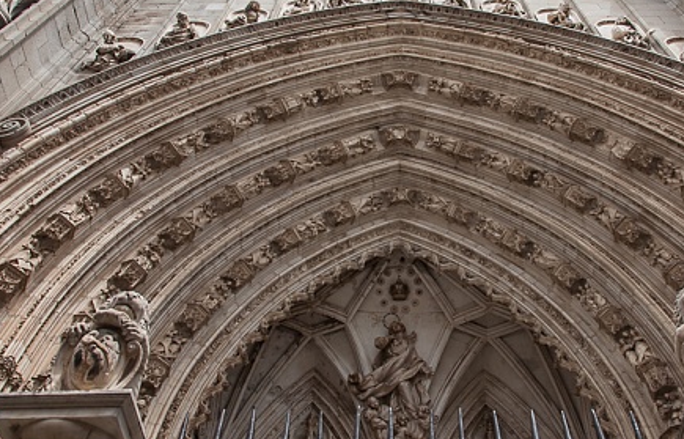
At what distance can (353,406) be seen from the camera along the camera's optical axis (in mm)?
8891

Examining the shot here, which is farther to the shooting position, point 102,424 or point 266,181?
point 266,181

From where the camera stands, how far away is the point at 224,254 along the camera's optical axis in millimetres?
8290

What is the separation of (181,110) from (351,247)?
2391 mm

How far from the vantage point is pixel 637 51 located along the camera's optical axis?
347 inches

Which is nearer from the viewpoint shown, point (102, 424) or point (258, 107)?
point (102, 424)

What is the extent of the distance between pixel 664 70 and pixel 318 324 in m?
4.94

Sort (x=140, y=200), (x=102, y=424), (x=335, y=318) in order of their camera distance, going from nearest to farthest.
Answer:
1. (x=102, y=424)
2. (x=140, y=200)
3. (x=335, y=318)

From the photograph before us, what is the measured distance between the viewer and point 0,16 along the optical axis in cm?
832

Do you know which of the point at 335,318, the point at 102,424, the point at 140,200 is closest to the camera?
the point at 102,424

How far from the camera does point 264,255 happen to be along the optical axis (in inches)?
336

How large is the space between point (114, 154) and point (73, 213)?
0.86 m

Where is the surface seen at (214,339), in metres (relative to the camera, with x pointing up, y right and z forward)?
(-1.13, -1.19, 7.76)

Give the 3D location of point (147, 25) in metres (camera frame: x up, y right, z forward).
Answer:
(2.58, -2.59, 10.83)

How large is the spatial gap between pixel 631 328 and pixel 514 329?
7.55 feet

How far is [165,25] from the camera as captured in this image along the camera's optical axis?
10.6 meters

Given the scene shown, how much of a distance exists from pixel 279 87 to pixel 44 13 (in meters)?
2.62

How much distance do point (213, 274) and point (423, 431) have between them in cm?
267

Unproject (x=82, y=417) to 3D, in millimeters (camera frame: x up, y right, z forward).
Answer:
(-862, -1125, 3648)

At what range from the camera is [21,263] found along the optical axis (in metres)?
6.77

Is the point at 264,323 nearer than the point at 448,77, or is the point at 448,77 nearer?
the point at 264,323

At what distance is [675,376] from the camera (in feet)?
21.5

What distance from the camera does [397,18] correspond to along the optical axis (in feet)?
34.0
